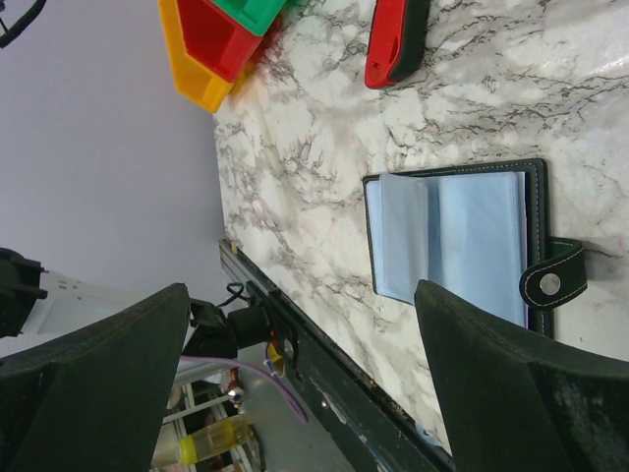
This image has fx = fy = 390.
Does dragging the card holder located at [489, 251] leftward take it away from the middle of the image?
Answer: No
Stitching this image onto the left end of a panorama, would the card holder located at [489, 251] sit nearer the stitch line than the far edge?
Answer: Yes
